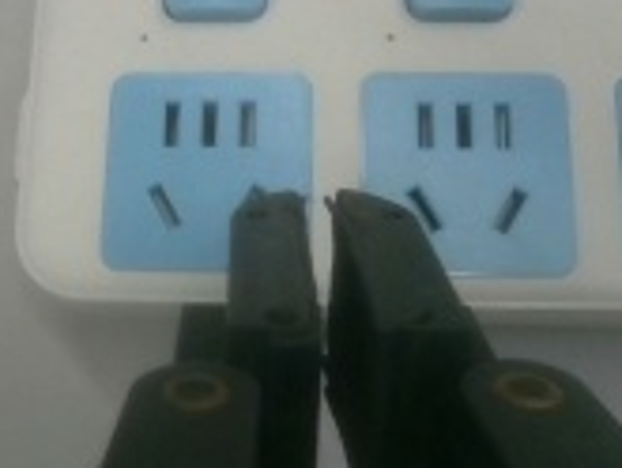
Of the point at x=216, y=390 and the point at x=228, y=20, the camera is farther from the point at x=228, y=20.
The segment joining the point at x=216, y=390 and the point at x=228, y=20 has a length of 87 mm.
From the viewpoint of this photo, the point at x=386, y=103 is 138 mm away.
